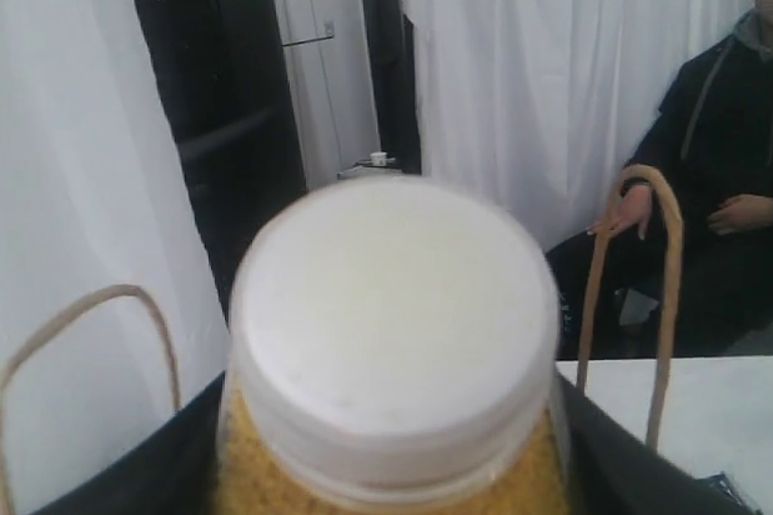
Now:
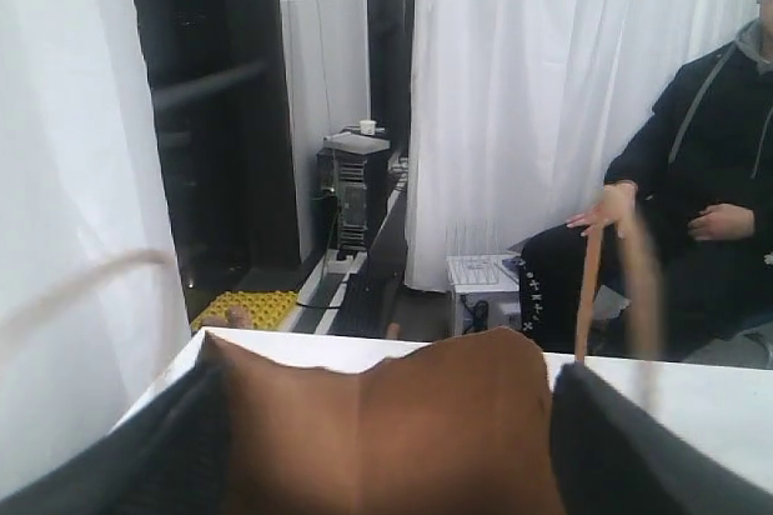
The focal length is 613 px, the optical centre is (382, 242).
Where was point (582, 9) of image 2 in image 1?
[577, 20]
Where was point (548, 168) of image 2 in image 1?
[562, 178]
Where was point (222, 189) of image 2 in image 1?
[244, 233]
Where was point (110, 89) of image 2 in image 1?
[129, 148]
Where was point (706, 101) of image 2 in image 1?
[711, 96]
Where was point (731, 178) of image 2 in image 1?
[746, 168]
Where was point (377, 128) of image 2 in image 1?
[388, 158]
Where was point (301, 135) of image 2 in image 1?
[314, 171]
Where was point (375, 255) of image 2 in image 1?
hidden
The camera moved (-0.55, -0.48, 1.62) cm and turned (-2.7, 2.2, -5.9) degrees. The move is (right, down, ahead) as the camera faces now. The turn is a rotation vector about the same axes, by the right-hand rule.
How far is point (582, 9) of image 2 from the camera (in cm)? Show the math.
In image 1: (577, 20)
Lens distortion: small
Without the rotation = (577, 20) rotated by (2.7, -2.2, 5.9) degrees = (578, 10)
Disparity in x = 578 - 582 = -4 px, too small to triangulate
Depth by eye ~ 178.4 cm
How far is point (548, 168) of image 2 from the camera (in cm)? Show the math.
In image 1: (562, 178)
Lens distortion: small
Without the rotation = (562, 178) rotated by (2.7, -2.2, 5.9) degrees = (545, 167)
Disparity in x = 545 - 548 = -3 px, too small to triangulate
Depth by eye ~ 194.6 cm
